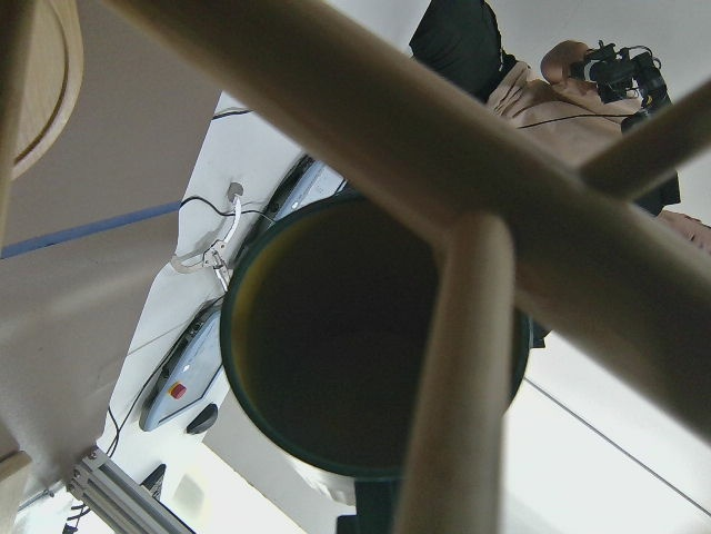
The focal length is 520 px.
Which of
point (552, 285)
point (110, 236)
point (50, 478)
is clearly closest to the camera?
point (552, 285)

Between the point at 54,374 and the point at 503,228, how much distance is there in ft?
1.61

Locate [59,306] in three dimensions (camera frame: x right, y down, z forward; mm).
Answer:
(-235, 29, 410)

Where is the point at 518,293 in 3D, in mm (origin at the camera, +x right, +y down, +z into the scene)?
(29, 4, 94)

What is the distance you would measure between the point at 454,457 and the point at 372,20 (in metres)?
0.87

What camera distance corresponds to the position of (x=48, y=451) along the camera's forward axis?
21.46 inches

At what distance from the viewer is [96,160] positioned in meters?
0.35

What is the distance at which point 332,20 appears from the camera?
9.4 cm

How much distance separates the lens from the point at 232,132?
0.68 m

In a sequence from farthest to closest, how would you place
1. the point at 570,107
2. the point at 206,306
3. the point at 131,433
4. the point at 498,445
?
the point at 570,107, the point at 131,433, the point at 206,306, the point at 498,445

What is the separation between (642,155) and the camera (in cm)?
8.9

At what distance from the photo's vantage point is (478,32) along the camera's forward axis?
1.14m

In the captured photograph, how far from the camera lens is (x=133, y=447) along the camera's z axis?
3.641ft

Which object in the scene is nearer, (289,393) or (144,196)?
(289,393)

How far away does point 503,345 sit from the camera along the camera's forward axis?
0.07m

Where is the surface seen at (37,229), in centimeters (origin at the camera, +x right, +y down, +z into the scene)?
(-21.1, -2.7, 34.1)

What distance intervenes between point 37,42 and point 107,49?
0.05 m

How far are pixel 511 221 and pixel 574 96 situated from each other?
4.576 ft

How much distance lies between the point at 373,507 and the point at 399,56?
0.304 feet

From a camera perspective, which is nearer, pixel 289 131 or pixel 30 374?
pixel 289 131

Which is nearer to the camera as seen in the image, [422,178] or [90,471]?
[422,178]

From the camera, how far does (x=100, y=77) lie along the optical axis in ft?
1.02

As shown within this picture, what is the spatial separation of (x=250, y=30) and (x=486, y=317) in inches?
2.59
